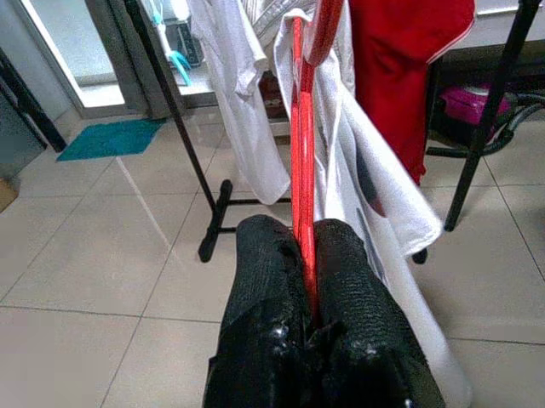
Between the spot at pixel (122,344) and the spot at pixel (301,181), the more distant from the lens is the spot at pixel (122,344).
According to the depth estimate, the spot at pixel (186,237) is 1167 mm from the camera.
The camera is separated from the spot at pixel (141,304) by 1006 mm.
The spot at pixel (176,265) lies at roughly 1086 mm from the camera.
